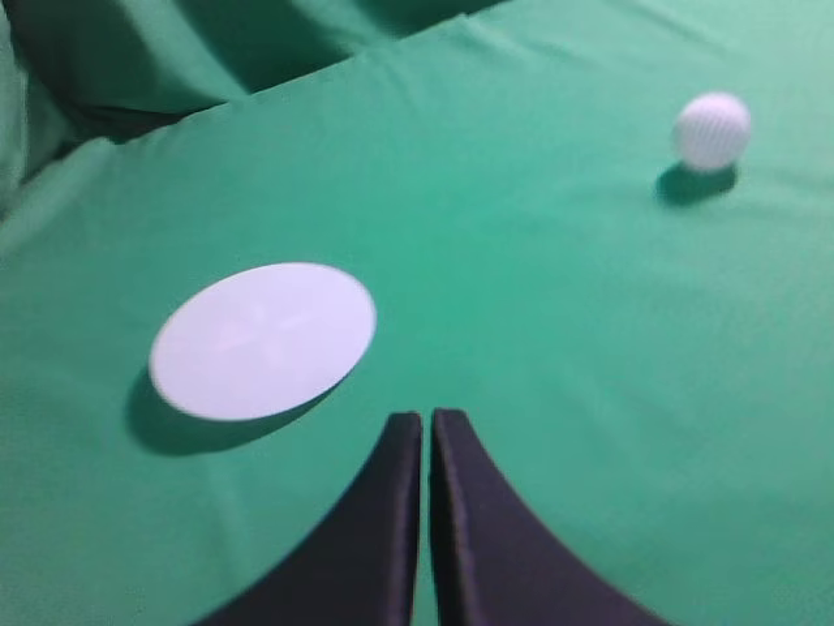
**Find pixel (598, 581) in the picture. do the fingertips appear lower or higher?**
In the picture, the fingertips appear higher than pixel (598, 581).

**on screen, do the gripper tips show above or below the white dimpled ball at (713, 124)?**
In the picture, the gripper tips are below the white dimpled ball at (713, 124).

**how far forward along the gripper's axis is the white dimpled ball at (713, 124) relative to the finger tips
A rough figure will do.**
23 cm in the pointing direction.

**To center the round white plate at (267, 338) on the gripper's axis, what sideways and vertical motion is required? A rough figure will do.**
In the gripper's own frame, pointing the fingers straight at the round white plate at (267, 338) calls for a shift of 8 cm to the left and 7 cm down.

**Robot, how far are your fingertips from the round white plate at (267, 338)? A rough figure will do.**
Approximately 23 cm.

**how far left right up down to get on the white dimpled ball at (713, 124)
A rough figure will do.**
Roughly 14 cm to the right and 3 cm up.

